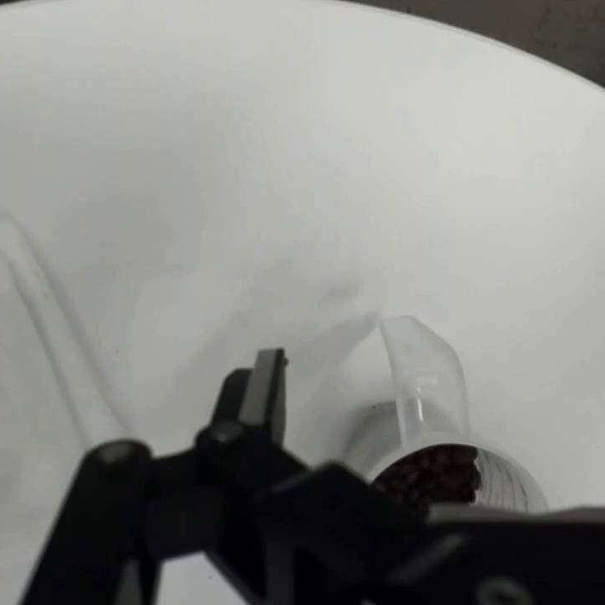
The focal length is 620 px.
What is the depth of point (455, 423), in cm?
31.2
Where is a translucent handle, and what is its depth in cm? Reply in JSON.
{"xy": [425, 364], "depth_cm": 31.6}
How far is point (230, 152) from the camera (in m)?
0.301
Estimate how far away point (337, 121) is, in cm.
30.4
